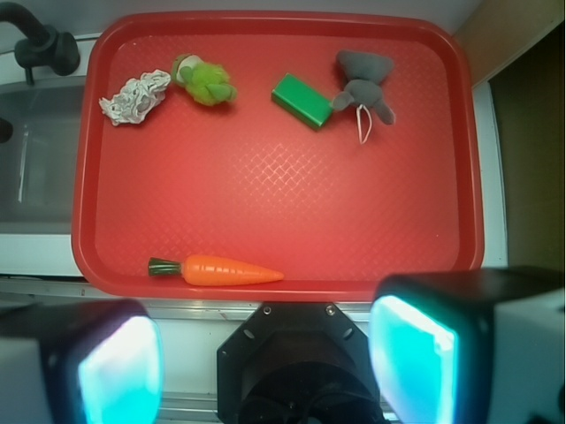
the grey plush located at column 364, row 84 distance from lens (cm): 27.6
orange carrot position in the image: column 216, row 269
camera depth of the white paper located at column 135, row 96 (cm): 26.4
